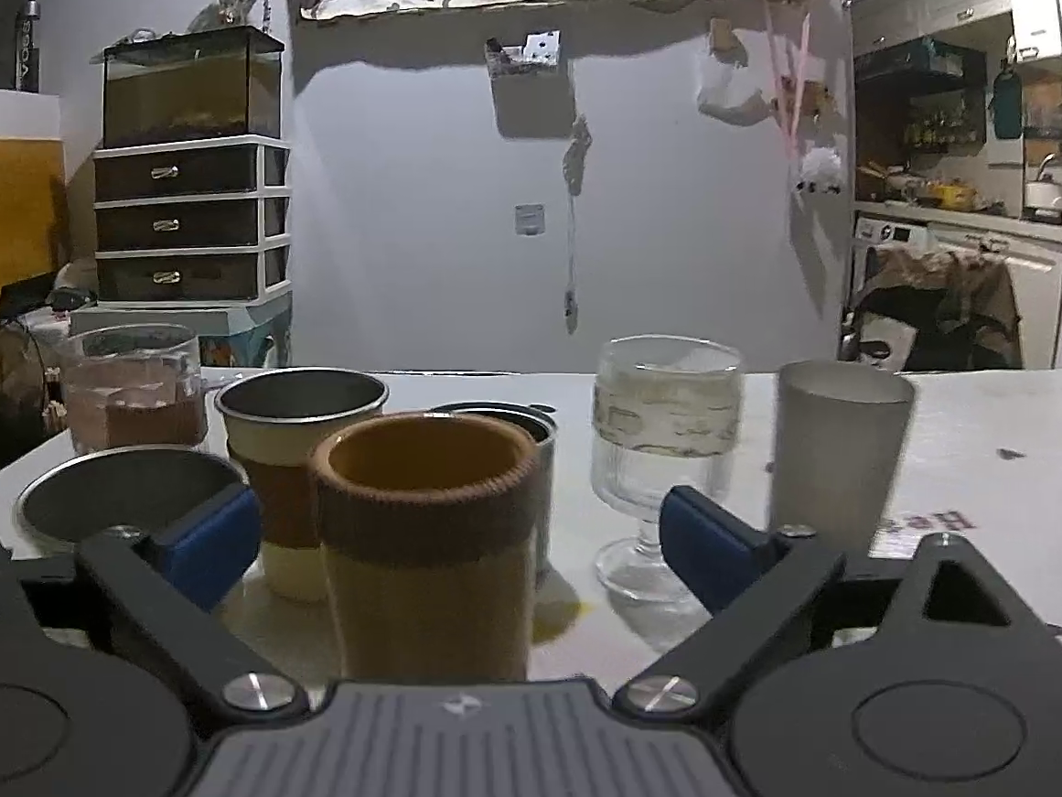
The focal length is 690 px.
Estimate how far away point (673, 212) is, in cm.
123.3
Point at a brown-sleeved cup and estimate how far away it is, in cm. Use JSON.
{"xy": [428, 507], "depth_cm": 17.9}
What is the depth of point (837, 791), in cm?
3.9
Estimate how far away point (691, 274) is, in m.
1.254
